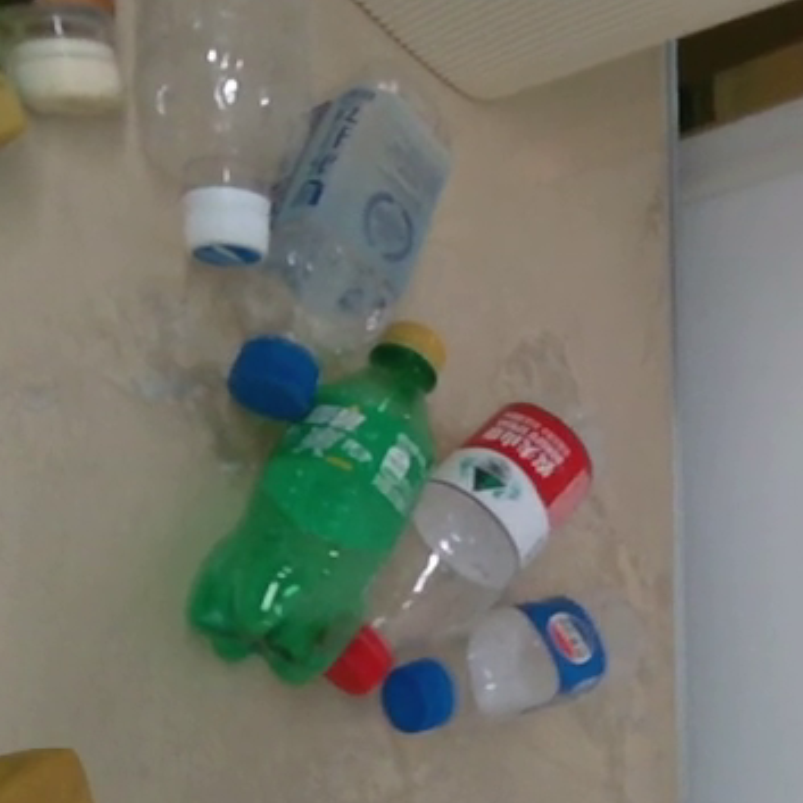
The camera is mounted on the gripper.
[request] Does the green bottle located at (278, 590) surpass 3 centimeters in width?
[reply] yes
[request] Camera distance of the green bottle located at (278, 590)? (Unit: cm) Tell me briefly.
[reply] Along the camera's viewing axis, the green bottle located at (278, 590) is 31.5 centimeters out.
